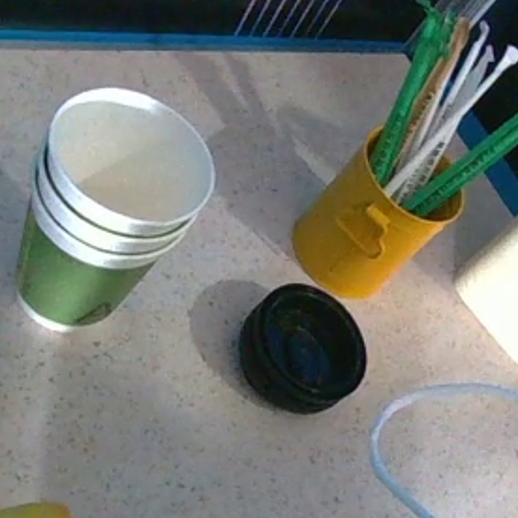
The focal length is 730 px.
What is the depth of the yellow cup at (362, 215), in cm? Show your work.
Actual span ≈ 8.3 cm
Opposite edges: (329, 186), (410, 256)
Span in pixels = √((410 - 329)² + (256 - 186)²) = 107 px
Depth = focal length · actual span / span in pixels = 730 · 8.3 / 107 = 56.6 cm
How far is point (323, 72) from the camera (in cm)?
76.8
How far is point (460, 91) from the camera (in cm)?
56.7
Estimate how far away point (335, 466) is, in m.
0.518
